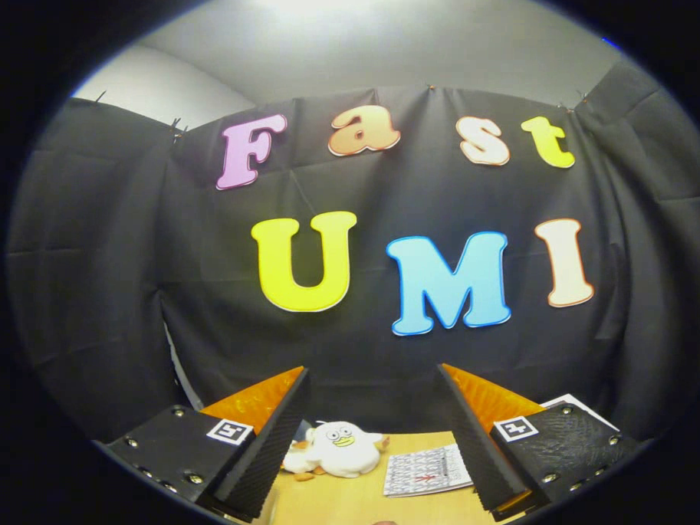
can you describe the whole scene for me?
a wide fisheye view looks out between two black and orange gripper fingers, each with a small black and white marker on it. behind them is a dark cloth backdrop with big colourful letters spelling "fast umi". below it, a white toy with a yellow beak and a patterned flat item sit on a light wood-coloured surface.
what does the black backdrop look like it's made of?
it looks like fabric, with visible folds and creases.
Find the depth of the white plush duck located at (336, 447). Reply in plain English.
The camera sees the white plush duck located at (336, 447) at a depth of 0.40 m.
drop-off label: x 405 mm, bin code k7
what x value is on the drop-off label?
the x value is 405 mm.
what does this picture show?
it shows a gripper's two fingers in front of a tabletop with a white toy on it and a dark curtain with colourful letters behind.
depth from camera for the surface at (346, 111)
Reply in plain English.
The distance between the lens and the surface at (346, 111) is 0.83 m.
